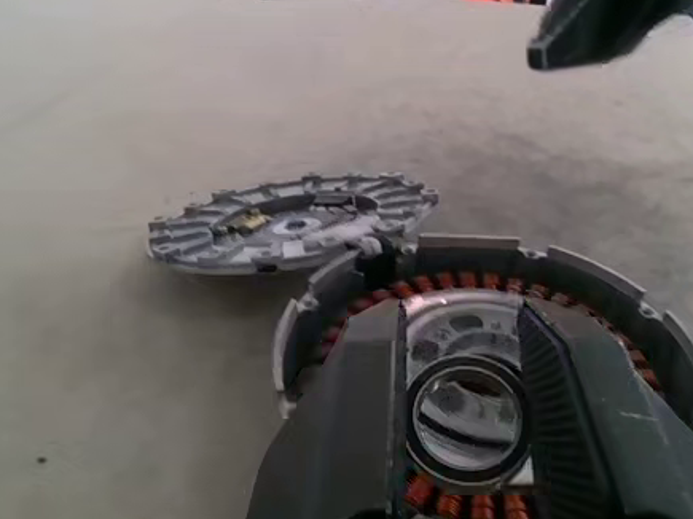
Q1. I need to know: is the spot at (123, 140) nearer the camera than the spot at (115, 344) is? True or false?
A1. False

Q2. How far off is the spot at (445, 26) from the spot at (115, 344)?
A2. 36.7 centimeters

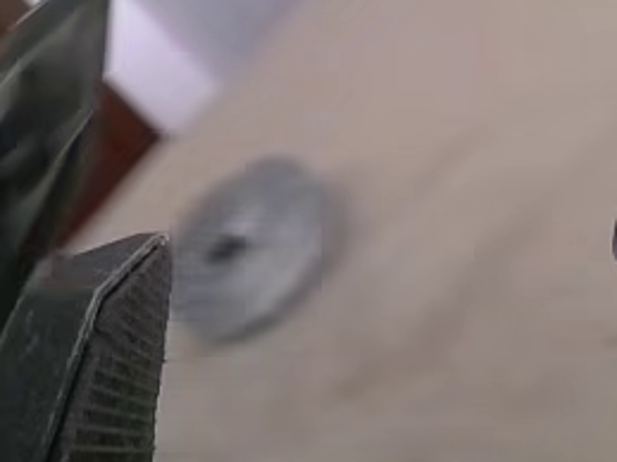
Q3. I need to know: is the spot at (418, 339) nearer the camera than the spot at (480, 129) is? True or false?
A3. True

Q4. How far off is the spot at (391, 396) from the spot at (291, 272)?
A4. 11.7 centimeters

